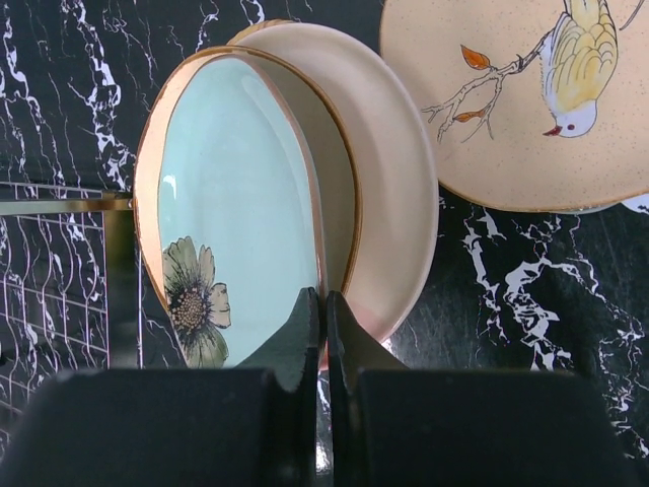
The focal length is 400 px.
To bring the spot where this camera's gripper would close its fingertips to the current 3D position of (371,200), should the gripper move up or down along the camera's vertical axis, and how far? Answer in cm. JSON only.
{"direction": "up", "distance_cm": 4.4}

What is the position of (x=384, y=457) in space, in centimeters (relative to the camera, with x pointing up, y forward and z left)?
(-1.6, 3.0, -0.4)

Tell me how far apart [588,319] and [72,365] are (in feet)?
1.863

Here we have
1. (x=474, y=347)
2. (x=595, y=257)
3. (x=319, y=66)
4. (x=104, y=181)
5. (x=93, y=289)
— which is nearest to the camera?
(x=319, y=66)

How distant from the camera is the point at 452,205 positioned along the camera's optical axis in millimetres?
280

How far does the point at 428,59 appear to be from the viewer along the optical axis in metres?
0.251

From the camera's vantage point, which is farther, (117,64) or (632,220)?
(117,64)

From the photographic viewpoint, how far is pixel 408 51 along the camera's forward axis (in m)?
0.251

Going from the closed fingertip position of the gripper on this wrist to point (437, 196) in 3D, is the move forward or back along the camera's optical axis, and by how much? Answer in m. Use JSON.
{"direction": "forward", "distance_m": 0.052}

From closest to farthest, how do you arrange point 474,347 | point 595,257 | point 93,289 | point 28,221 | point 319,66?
1. point 319,66
2. point 595,257
3. point 474,347
4. point 93,289
5. point 28,221

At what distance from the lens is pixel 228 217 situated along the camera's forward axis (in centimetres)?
23.2

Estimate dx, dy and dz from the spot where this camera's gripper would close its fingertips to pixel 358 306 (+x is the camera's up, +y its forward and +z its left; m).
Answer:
(-0.012, 0.065, -0.018)

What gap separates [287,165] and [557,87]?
0.168 meters

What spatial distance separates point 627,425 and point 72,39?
0.618 m

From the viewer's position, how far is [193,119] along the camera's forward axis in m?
0.244

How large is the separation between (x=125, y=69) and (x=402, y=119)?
346 millimetres

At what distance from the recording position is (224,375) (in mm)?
33

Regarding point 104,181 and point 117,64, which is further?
point 104,181

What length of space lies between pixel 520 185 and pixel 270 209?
0.482ft

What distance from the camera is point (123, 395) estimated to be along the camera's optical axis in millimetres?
32

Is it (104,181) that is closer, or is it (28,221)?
(104,181)

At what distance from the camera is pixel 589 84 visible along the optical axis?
0.724 feet

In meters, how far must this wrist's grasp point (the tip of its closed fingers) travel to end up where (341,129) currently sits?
0.094

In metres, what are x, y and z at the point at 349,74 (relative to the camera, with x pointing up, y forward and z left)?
(0.092, 0.210, -0.011)

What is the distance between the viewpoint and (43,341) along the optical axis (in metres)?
0.530

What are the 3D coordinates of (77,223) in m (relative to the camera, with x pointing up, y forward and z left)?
(0.029, 0.470, 0.300)

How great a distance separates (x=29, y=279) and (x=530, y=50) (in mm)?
620
